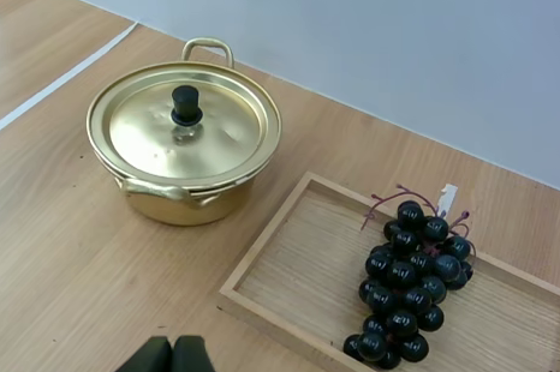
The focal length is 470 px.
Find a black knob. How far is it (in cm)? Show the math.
Pixel: (185, 113)
Edges: (186, 85), (186, 125)
Apparent size = 125 - 85 = 40 px
Physical size ≈ 3.3 cm
Depth = focal length × physical size / apparent size = 470 × 3.3 / 40 = 38.8 cm
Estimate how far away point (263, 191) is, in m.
0.462
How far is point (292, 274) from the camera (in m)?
0.396
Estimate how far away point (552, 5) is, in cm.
38.0
